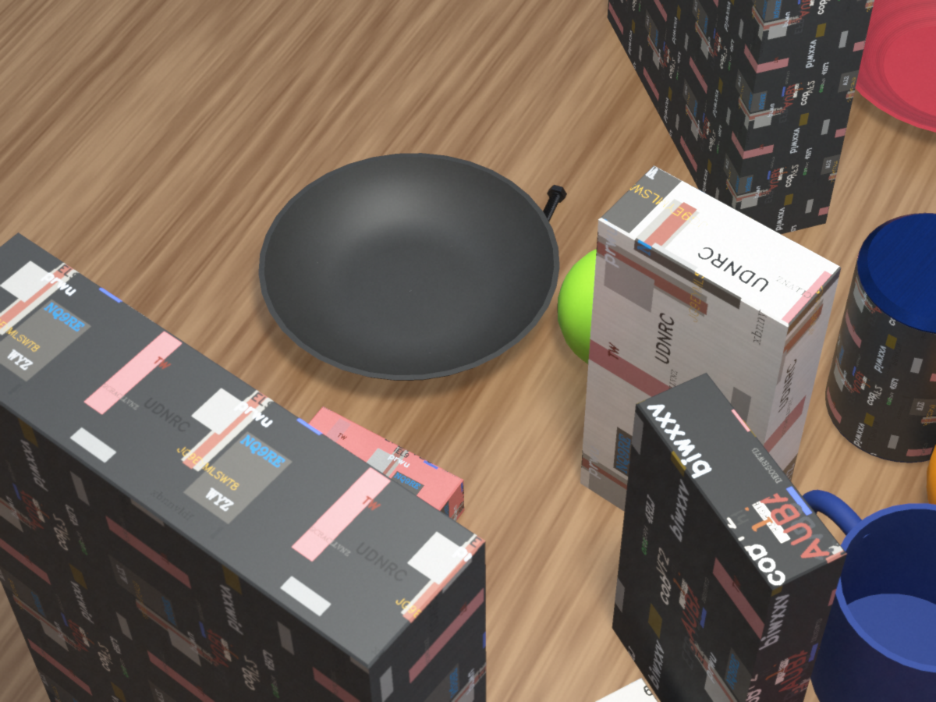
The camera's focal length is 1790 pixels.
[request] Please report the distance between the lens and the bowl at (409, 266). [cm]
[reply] Looks like 96.8 centimetres.
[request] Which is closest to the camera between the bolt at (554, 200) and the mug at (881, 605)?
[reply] The mug, by the look of it.
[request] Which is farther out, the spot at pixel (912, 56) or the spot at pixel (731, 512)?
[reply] The spot at pixel (912, 56) is farther.
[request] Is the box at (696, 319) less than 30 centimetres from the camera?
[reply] no
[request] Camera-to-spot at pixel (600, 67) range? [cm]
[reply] Estimated at 106.9 centimetres.
